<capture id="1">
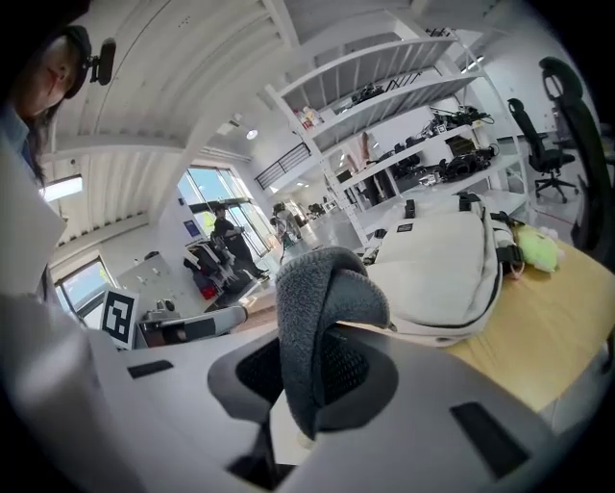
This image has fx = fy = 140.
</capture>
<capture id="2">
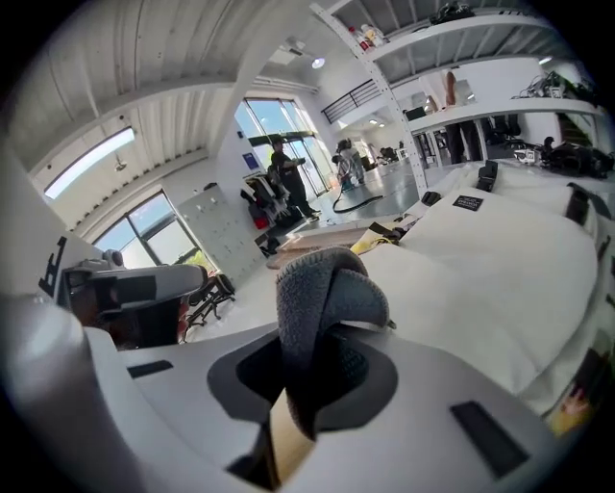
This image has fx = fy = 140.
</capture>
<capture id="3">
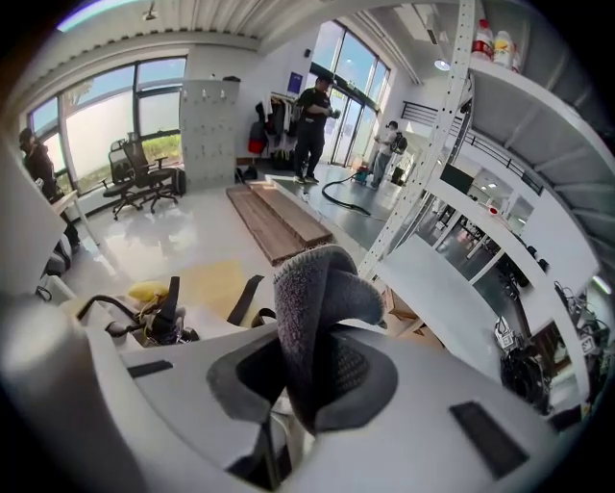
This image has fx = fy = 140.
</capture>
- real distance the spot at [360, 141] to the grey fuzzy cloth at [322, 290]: 6.24 meters
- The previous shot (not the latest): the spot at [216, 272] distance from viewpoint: 2.53 meters
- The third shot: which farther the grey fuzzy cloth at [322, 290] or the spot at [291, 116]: The spot at [291, 116]
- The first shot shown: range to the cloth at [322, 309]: 0.06 meters
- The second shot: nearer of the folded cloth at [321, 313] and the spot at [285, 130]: The folded cloth at [321, 313]
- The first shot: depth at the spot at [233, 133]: 4.60 meters
